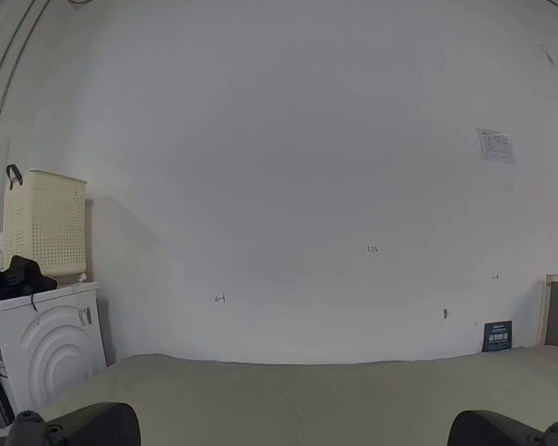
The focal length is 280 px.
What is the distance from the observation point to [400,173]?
1130mm

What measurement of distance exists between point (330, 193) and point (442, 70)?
3.017 feet

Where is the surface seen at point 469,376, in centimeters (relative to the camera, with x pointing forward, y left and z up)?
(73.7, -68.9, -52.0)

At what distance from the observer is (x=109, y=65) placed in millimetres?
1403

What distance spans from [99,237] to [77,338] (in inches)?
21.38

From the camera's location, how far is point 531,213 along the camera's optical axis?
1030 millimetres

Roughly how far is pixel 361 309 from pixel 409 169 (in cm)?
64.4

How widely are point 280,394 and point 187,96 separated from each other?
54.00 inches

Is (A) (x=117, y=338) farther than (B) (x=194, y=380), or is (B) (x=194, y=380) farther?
(A) (x=117, y=338)

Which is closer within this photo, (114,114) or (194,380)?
(194,380)

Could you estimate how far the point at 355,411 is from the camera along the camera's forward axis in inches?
24.60

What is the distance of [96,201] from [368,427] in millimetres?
1559

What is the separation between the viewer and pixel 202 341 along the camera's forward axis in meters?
1.149

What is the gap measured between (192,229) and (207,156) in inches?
13.11

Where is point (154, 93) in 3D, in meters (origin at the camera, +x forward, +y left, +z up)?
(1.321, 0.653, 0.708)

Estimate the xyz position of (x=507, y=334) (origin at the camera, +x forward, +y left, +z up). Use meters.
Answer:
(0.968, -1.112, -0.485)

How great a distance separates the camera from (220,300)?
1161 mm

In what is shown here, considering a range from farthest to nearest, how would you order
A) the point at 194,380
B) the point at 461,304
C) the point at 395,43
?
the point at 395,43
the point at 461,304
the point at 194,380

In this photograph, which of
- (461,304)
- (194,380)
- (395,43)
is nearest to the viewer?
(194,380)

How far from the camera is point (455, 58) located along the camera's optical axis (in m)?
1.158

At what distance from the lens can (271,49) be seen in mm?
1267

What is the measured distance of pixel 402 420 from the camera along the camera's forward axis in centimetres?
54.8

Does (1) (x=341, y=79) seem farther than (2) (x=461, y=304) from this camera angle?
Yes
